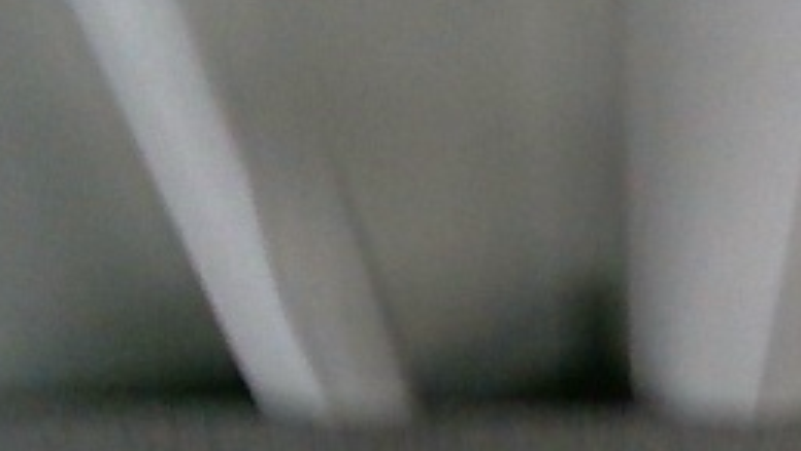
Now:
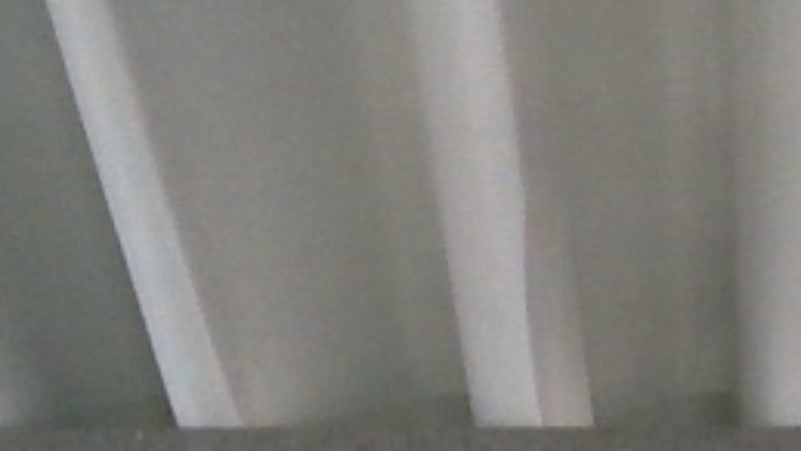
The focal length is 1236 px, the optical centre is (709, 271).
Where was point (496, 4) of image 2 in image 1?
out of view
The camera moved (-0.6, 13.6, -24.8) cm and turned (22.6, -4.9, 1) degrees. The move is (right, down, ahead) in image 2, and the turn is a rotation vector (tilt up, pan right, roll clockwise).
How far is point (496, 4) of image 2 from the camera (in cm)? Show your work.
Match in image 1: out of view, so can't triangulate
Depth by eye ≈ 50.4 cm
